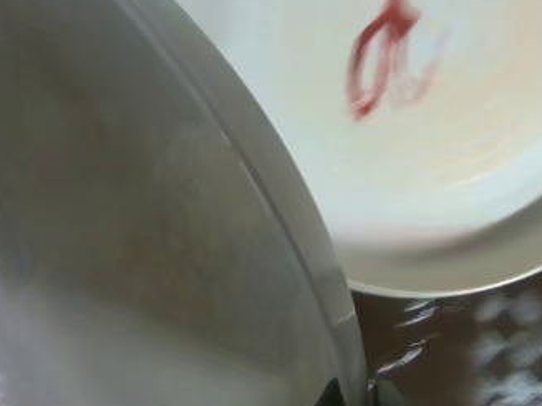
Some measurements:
Question: Compute the depth of the spot at (174, 171) in camera coordinates.
Answer: 10.0 cm.

Question: Taking the pale mint green plate located at (52, 246) as the closer one, how much farther is the dark brown tray located at (531, 362)?
Answer: Something like 8.6 cm.

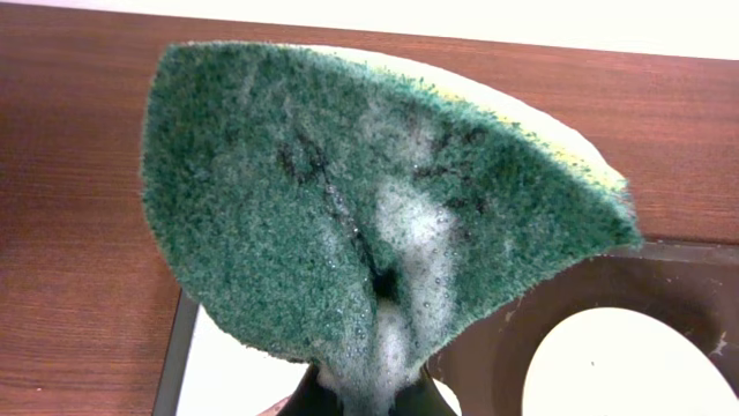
Question: Compute the depth of the spot at (98, 363) in camera coordinates.
Answer: 29.8 cm.

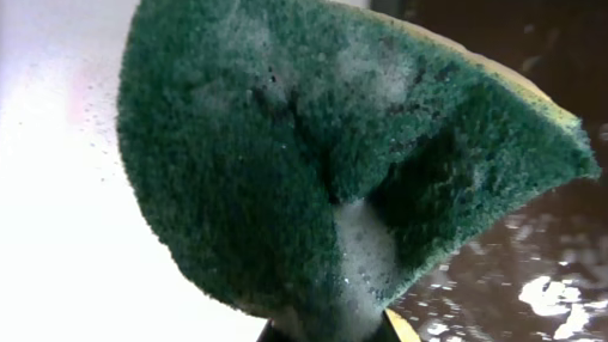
Question: Compute the depth of the smaller black-rimmed white tray located at (20, 177) in camera coordinates.
Answer: 17.6 cm.

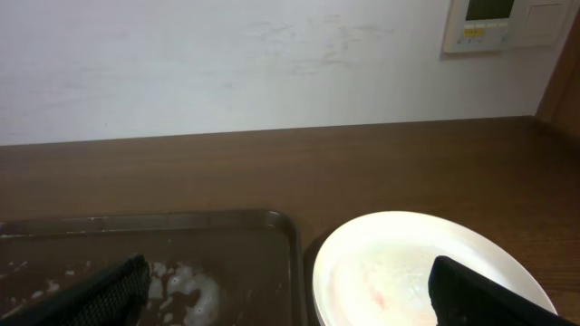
Question: Compute the depth of the spot at (350, 171) in camera coordinates.
Answer: 47.6 cm.

